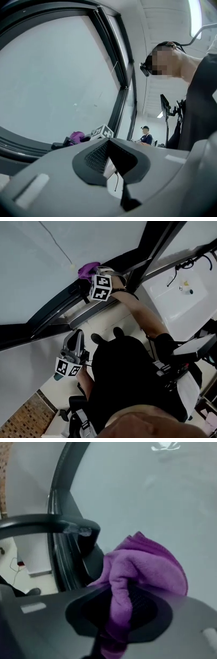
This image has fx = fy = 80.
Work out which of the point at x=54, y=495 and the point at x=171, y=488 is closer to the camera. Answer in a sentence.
The point at x=171, y=488 is the nearer one.
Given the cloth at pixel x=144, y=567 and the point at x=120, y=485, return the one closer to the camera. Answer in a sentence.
The cloth at pixel x=144, y=567 is closer to the camera.
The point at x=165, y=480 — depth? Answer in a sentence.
I'd say 6.5 cm.
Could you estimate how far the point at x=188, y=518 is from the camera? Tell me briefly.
5.9 cm, roughly.
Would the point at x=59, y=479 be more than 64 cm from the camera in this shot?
no
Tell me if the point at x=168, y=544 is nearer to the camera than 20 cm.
yes
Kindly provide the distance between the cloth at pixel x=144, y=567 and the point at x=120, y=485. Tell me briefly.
Estimated: 14.2 cm.
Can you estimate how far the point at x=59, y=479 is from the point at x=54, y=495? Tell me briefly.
10.6 cm or so.
